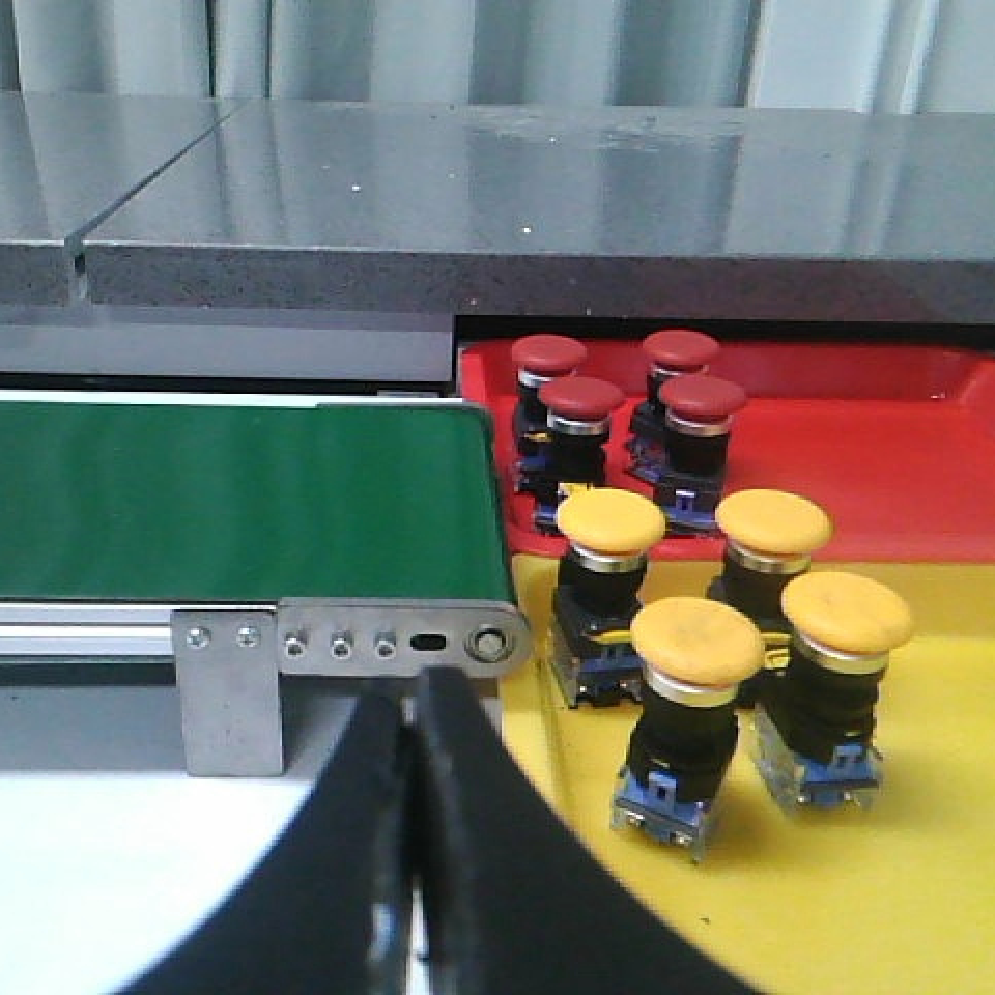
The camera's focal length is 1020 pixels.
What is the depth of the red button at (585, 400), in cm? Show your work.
Physical span: about 3.6 cm
Opposite edges: (539, 400), (622, 400)
Span in the image = 622 - 539 = 83 px
Distance = focal length * physical span / span in the image = 1020 * 3.6 / 83 = 44.2 cm
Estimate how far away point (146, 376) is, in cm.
64.8
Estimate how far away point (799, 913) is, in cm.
30.2
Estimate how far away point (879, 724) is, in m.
0.375
